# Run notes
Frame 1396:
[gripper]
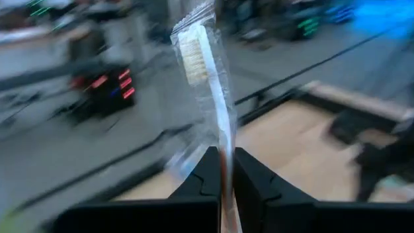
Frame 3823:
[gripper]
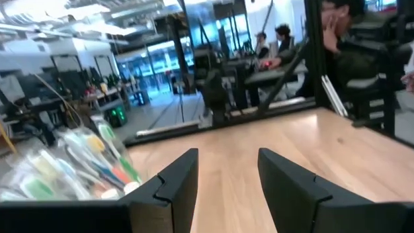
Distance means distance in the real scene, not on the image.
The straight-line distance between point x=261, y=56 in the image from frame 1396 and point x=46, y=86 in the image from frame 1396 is 3.14 m.
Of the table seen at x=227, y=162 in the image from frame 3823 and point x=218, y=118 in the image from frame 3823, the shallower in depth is the table seen at x=227, y=162 in the image from frame 3823.
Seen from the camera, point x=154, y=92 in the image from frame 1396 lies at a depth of 2.74 m.
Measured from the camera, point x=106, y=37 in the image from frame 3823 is 4.79 m away.
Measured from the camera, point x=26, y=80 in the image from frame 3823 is 3.91 m away.
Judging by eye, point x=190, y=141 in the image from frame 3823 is 0.71 m from the camera.
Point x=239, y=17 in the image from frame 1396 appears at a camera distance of 4.41 m.
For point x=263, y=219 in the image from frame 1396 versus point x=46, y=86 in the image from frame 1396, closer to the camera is point x=263, y=219 in the image from frame 1396.
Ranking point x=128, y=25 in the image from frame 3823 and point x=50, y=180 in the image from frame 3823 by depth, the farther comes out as point x=128, y=25 in the image from frame 3823.
